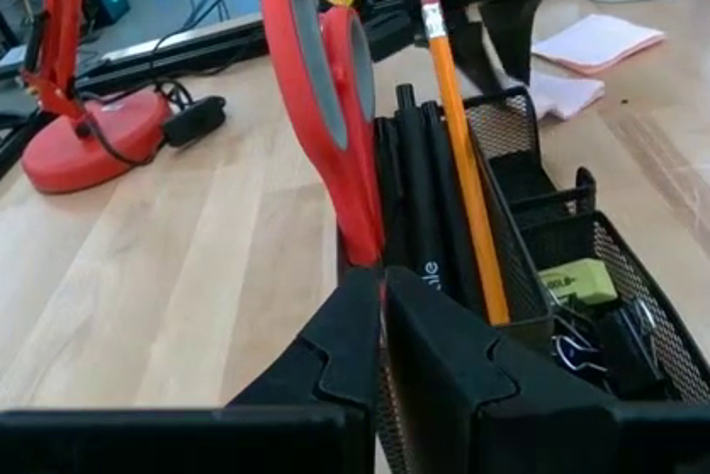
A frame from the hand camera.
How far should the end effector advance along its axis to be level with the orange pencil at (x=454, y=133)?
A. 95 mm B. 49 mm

A

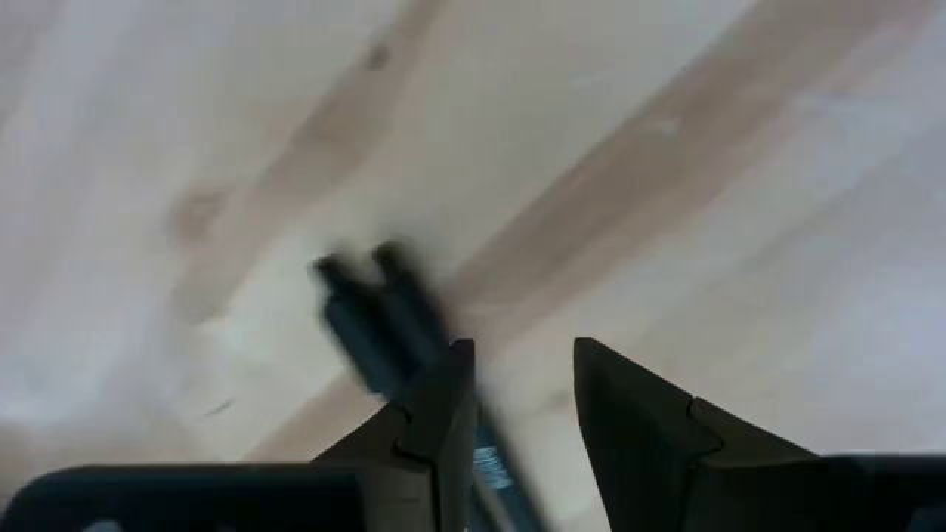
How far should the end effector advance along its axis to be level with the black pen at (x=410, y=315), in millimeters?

8 mm

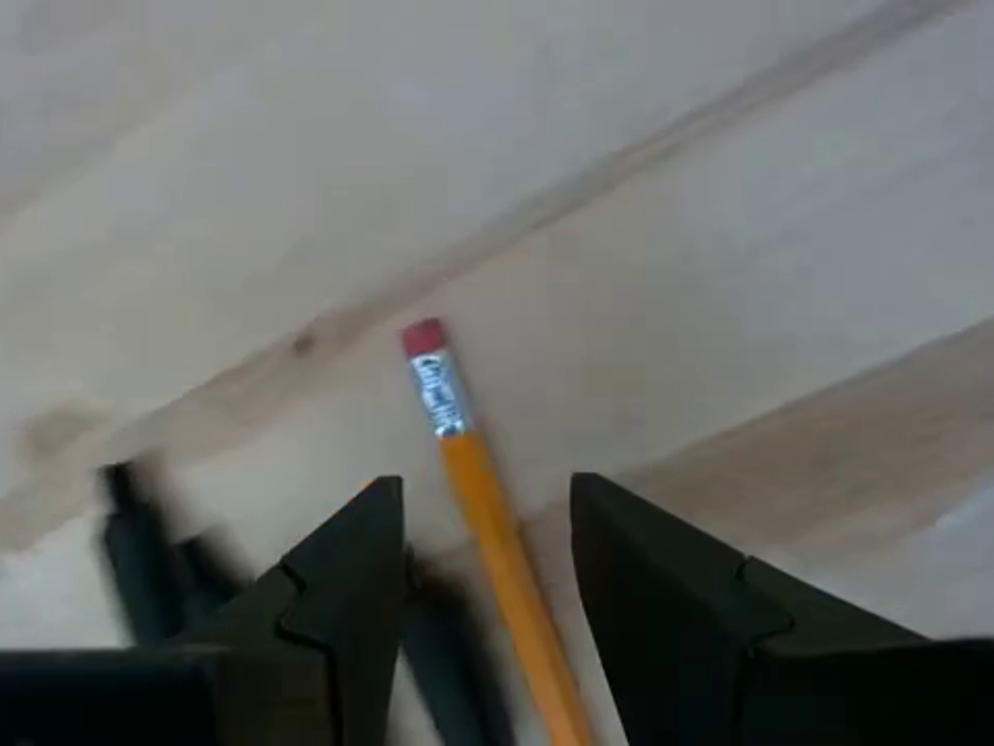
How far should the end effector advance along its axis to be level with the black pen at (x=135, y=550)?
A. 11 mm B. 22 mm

A

